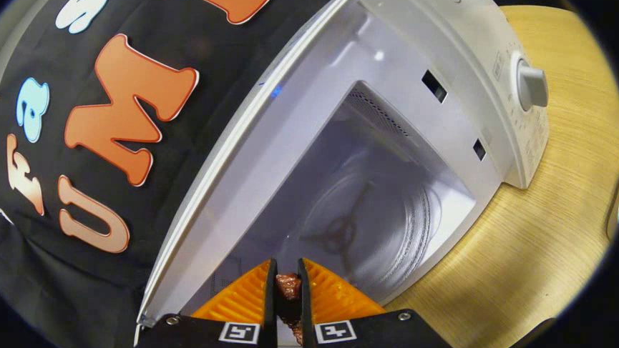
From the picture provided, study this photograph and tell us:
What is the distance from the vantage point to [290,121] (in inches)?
3.66

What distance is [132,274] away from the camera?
65.3cm

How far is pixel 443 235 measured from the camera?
0.625 ft

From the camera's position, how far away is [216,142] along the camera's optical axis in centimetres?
53.6

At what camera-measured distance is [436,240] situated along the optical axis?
194 mm

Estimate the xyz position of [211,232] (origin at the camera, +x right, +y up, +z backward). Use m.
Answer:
(-0.048, -0.034, -0.103)

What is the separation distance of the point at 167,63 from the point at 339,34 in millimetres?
556

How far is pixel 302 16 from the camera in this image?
18.79 inches

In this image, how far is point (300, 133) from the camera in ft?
0.318

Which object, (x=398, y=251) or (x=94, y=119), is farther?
(x=94, y=119)

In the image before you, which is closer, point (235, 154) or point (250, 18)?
point (235, 154)

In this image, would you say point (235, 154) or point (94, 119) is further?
point (94, 119)

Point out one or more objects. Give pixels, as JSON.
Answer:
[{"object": "microwave oven", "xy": [390, 133]}, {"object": "glass turntable", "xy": [376, 220]}]

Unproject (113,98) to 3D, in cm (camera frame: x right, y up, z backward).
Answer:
(-50.6, 21.9, -39.9)

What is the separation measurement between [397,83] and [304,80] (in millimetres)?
46

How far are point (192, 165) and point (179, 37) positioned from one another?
15.40 inches

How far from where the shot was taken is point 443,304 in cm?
17.6
